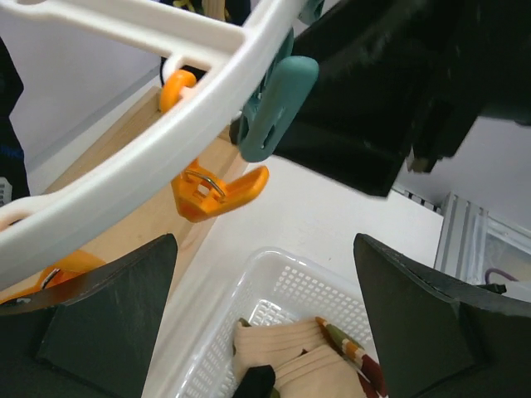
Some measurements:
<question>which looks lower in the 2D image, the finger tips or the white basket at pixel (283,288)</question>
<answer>The white basket at pixel (283,288).</answer>
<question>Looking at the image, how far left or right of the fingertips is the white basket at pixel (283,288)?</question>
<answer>Right 4.2 centimetres.</answer>
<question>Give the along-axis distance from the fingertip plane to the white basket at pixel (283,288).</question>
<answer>13.6 centimetres.</answer>
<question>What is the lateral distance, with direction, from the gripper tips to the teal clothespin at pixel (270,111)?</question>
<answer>Right 0.7 centimetres.</answer>
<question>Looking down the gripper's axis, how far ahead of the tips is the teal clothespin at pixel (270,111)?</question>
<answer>2.8 centimetres.</answer>
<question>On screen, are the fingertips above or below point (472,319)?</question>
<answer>Above.</answer>
